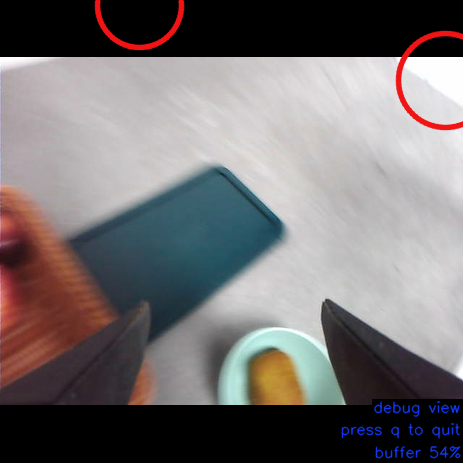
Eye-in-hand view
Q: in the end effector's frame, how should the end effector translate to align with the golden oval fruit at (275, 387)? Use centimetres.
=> The alignment correction needed for the golden oval fruit at (275, 387) in the end effector's frame is 3.6cm to the right and 18.0cm down.
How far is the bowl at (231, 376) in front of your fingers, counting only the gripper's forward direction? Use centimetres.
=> Along the tool axis, the bowl at (231, 376) sits beyond the tool tip by 16.9cm.
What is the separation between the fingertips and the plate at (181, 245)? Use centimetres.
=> The gap from the gripper tips to the plate at (181, 245) is around 30.9cm.
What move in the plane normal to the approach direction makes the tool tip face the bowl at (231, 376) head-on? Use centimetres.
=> Before approaching the bowl at (231, 376), the arm must first move 0.7cm to the left and 19.6cm down.
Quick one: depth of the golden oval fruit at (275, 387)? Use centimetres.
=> Along the camera's viewing axis, the golden oval fruit at (275, 387) is 31.6cm out.
